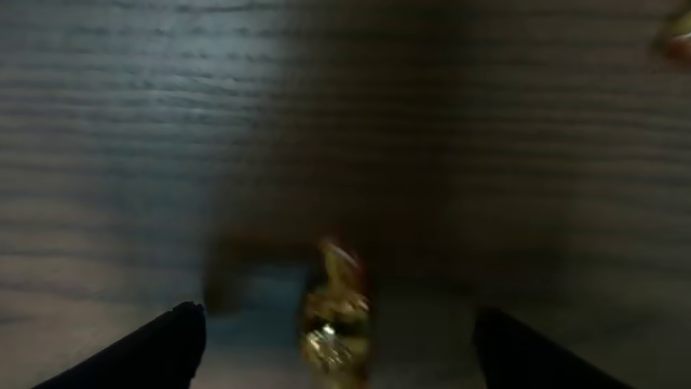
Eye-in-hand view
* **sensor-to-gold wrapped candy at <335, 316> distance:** 9.2 cm
